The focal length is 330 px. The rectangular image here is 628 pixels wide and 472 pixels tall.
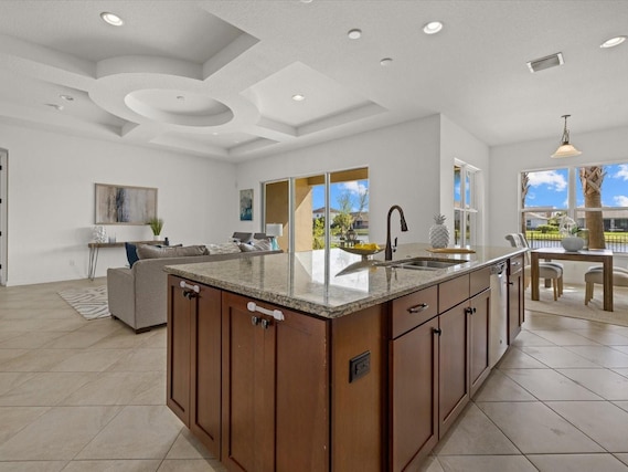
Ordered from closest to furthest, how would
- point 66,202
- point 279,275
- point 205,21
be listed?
point 279,275 < point 205,21 < point 66,202

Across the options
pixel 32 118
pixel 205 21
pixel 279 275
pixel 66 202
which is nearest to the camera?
pixel 279 275

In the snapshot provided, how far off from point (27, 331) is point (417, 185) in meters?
5.15

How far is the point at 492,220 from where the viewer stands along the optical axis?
22.5ft

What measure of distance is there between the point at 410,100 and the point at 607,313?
3.54m

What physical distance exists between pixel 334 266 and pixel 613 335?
3230 mm

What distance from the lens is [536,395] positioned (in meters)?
2.12

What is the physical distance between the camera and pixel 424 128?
4993 millimetres

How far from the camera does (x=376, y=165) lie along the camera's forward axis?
222 inches

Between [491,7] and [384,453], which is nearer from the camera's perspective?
[384,453]

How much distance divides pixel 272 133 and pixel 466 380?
5.19 metres

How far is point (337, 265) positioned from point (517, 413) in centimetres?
136

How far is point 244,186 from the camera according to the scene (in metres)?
8.40

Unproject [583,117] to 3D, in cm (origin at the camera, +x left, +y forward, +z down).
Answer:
(-408, 500, -179)

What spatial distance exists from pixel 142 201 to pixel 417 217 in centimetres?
572

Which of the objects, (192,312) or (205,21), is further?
(205,21)

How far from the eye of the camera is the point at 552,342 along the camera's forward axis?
3.04 meters

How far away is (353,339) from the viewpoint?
1012 mm

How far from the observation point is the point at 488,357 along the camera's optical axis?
6.92ft

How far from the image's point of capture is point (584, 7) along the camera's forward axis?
2477mm

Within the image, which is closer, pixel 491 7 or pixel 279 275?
pixel 279 275

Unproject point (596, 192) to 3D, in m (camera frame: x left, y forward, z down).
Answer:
(-5.03, 5.88, -0.77)

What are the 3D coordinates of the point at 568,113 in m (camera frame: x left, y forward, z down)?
(-3.71, 4.80, -1.78)
